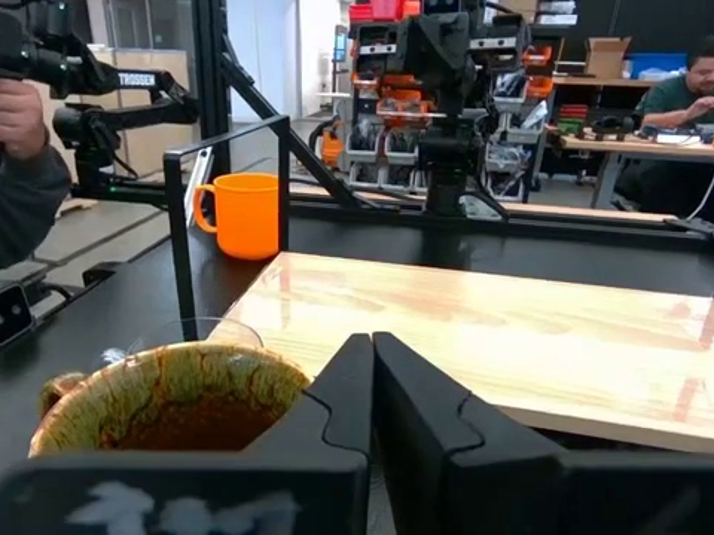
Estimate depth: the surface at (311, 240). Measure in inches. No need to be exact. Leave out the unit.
26
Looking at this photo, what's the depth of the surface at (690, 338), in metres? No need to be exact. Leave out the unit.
0.37
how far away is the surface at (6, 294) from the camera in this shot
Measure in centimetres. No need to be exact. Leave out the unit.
38
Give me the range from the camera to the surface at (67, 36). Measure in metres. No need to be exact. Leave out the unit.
0.68
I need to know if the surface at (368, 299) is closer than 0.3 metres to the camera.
No.
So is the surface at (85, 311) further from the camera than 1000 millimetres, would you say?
No.
